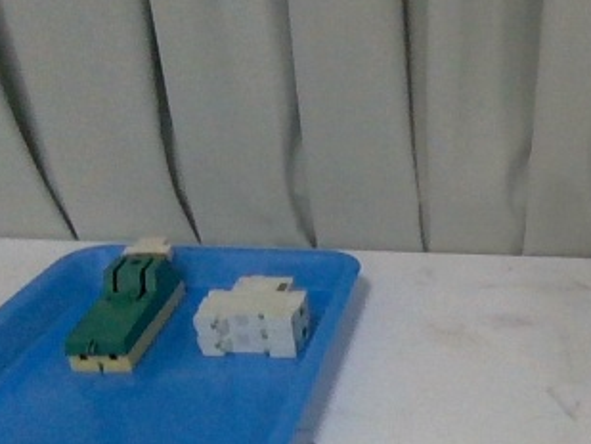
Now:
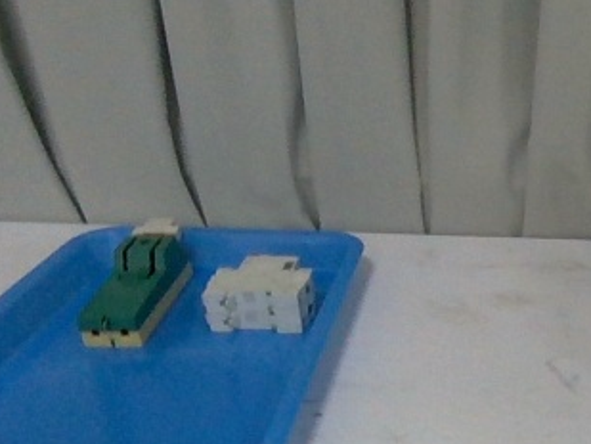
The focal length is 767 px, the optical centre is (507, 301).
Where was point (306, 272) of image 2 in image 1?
[301, 294]
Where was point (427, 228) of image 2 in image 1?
[426, 246]
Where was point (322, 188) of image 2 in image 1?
[318, 205]
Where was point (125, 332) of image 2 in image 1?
[113, 356]
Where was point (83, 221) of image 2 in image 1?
[74, 237]
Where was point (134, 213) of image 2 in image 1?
[126, 230]
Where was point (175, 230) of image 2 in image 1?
[166, 249]
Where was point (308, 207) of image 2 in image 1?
[305, 224]
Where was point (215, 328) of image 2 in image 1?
[206, 352]
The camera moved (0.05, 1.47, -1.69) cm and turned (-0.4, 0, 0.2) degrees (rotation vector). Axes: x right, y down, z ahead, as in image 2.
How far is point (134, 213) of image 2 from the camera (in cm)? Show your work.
Same point in image 1: (126, 230)
Lens distortion: small
Corrected for the turn = (126, 230) rotated by (0.4, 0, -0.2) degrees = (125, 226)
Shift in y = 226 - 213 = 13 px
Pixels from centre = 226 - 301 = -75 px
Depth = (focal length * move down - pixels from centre * move ahead) / shift = (767 * 1.47 - (-75) * (-1.69)) / 13 = (1127.49 - 126.75) / 13 = 1000.74 / 13 = 77.0 cm
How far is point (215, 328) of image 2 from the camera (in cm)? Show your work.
Same point in image 1: (206, 352)
Lens distortion: small
Corrected for the turn = (206, 352) rotated by (0.4, 0, -0.2) degrees = (206, 348)
Shift in y = 348 - 328 = 20 px
Pixels from centre = 348 - 301 = 47 px
Depth = (focal length * move down - pixels from centre * move ahead) / shift = (767 * 1.47 - 47 * (-1.69)) / 20 = (1127.49 - (-79.43)) / 20 = 1206.92 / 20 = 60.3 cm
